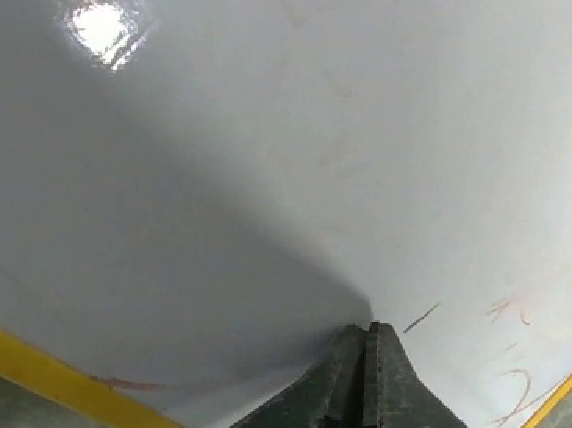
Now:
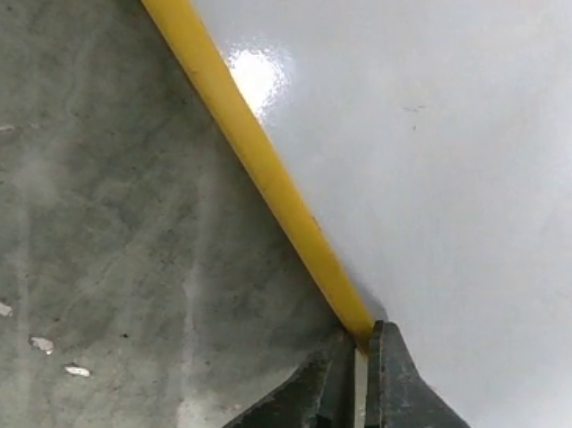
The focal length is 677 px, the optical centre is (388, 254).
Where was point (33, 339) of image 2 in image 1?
out of view
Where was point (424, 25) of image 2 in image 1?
out of view
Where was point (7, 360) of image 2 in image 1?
out of view
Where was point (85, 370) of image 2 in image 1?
out of view
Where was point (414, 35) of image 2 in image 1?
out of view
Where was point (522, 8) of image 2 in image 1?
out of view
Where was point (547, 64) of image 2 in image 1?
out of view
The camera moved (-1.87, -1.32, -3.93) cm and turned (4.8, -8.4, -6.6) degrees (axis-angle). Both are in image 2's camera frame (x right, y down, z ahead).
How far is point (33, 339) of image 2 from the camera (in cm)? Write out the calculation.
Match in image 1: out of view, so can't triangulate
Estimated depth: about 11.7 cm
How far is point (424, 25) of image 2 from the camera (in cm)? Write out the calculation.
Match in image 1: out of view, so can't triangulate
Estimated depth: about 12.0 cm
